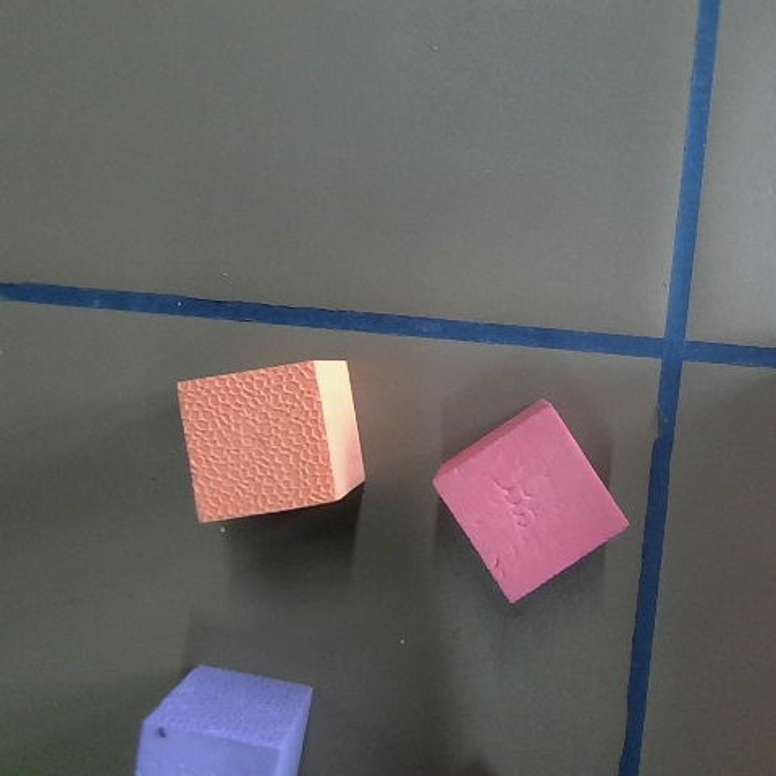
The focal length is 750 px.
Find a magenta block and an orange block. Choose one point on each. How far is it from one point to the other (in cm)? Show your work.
Magenta block: pixel (529, 498), depth ≈ 31.3 cm
Orange block: pixel (269, 440), depth ≈ 31.1 cm
Difference across the image ≈ 11.1 cm
Depth difference = 31.3 − 31.1 = 0.2 cm
Total distance = √(difference across the image² + depth difference²) = √(11.1² + 0.2²) = 11.1 cm
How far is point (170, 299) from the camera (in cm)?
37.1
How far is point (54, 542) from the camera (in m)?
0.376
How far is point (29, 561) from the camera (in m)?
0.377
